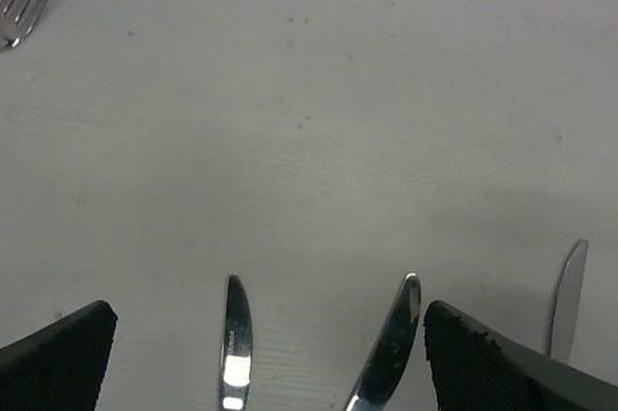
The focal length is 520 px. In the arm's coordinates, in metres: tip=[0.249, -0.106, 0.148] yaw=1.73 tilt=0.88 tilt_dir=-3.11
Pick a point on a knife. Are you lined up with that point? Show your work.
Knife: at (378, 381)
Going straight down, the gripper lands at: (232, 303)
Error right in the picture ~ 0.085 m
Error up in the picture ~ -0.046 m
Picture right, in the arm's axes = (cos(yaw), sin(yaw)) = (cos(1.73), sin(1.73)) = (-0.159, 0.987)
Picture up, in the arm's axes = (-sin(yaw), cos(yaw)) = (-0.987, -0.159)
Move = error right * picture right + error up * picture up = 0.085 * (-0.159, 0.987) + (-0.046) * (-0.987, -0.159) = (0.032, 0.091) m
Goal = tip + move = (0.249, -0.106) + (0.032, 0.091) = (0.281, -0.015) m
Distance to move = sqrt(0.032**2 + 0.091**2) = 0.096 m
Lined up (within 0.02 m)? 0.096 >= 0.02, so no
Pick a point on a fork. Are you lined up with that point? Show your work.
Fork: at (5, 16)
Going straight down, the gripper lands at: (232, 303)
Error right in the picture ~ -0.116 m
Error up in the picture ~ 0.146 m
Picture right, in the arm's axes = (cos(yaw), sin(yaw)) = (cos(1.73), sin(1.73)) = (-0.159, 0.987)
Picture up, in the arm's axes = (-sin(yaw), cos(yaw)) = (-0.987, -0.159)
Move = error right * picture right + error up * picture up = -0.116 * (-0.159, 0.987) + 0.146 * (-0.987, -0.159) = (-0.126, -0.138) m
Goal = tip + move = (0.249, -0.106) + (-0.126, -0.138) = (0.123, -0.244) m
Distance to move = sqrt((-0.126)**2 + (-0.138)**2) = 0.187 m
Lined up (within 0.02 m)? 0.187 >= 0.02, so no
